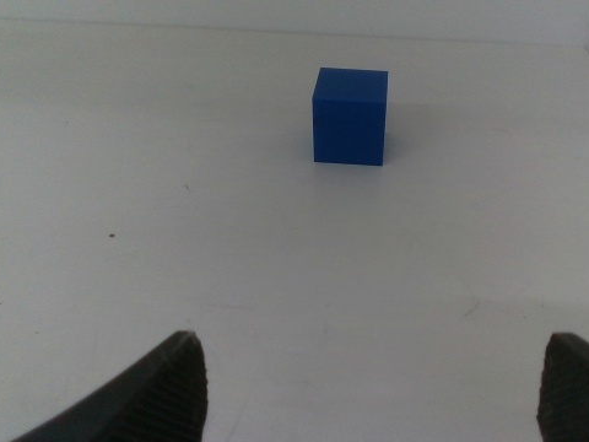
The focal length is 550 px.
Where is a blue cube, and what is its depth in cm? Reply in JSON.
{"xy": [350, 117], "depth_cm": 38.5}
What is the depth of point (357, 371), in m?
0.272
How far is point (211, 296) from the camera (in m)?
0.308
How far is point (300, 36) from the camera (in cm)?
61.9
